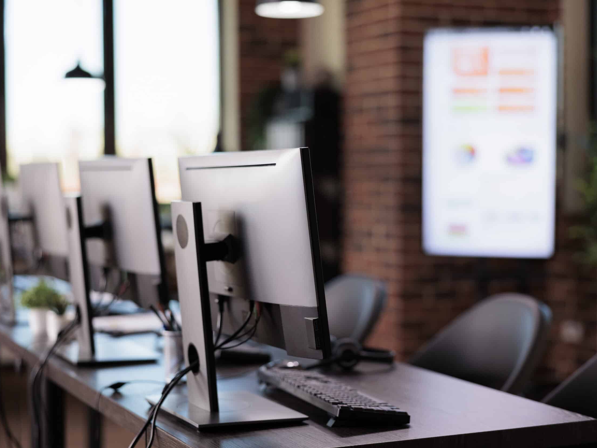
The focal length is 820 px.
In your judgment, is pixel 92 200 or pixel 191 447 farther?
pixel 92 200

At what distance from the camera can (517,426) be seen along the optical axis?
1.60 m

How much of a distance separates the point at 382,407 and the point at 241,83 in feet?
15.8

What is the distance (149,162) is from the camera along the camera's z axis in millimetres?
2040

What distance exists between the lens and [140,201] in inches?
81.8

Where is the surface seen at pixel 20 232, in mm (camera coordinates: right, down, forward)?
(-1161, 36, 3428)

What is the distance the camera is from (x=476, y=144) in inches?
172

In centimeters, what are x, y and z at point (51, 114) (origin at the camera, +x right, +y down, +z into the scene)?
(-176, -78, 584)

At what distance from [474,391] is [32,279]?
2865mm

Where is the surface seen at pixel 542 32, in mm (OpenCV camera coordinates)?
(1278, -1001, 4301)

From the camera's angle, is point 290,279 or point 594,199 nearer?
point 290,279

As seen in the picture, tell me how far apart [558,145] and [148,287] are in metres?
2.95

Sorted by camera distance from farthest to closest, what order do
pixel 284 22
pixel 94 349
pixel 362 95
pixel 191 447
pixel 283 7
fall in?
pixel 284 22 → pixel 362 95 → pixel 283 7 → pixel 94 349 → pixel 191 447

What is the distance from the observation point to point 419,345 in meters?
4.68

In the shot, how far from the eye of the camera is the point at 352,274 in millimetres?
3217

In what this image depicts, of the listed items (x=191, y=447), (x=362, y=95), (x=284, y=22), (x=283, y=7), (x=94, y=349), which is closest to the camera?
(x=191, y=447)

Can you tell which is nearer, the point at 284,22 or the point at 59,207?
the point at 59,207

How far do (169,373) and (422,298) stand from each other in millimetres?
2876

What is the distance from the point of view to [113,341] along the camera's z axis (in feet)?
8.29

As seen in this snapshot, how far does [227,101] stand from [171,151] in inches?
23.8

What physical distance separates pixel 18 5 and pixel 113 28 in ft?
2.20

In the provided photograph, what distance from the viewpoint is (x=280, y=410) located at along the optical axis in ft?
5.53

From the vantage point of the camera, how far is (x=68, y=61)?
591cm
